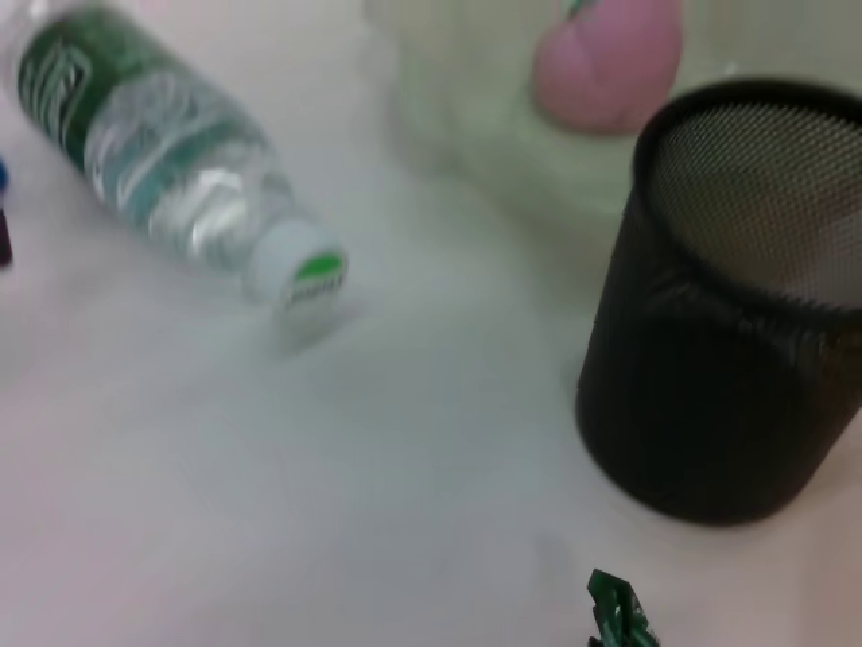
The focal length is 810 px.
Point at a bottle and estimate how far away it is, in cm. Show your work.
Position in the image: (174, 161)
Edge pixels: (125, 221), (226, 94)
Apparent size = sqrt((226 - 125)**2 + (221 - 94)**2) = 162 px
Physical size ~ 5.9 cm
Distance = focal length * physical size / apparent size = 810 * 5.9 / 162 = 29.5 cm
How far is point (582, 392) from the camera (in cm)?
27.3
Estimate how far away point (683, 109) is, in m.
0.220
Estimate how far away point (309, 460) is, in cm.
27.0
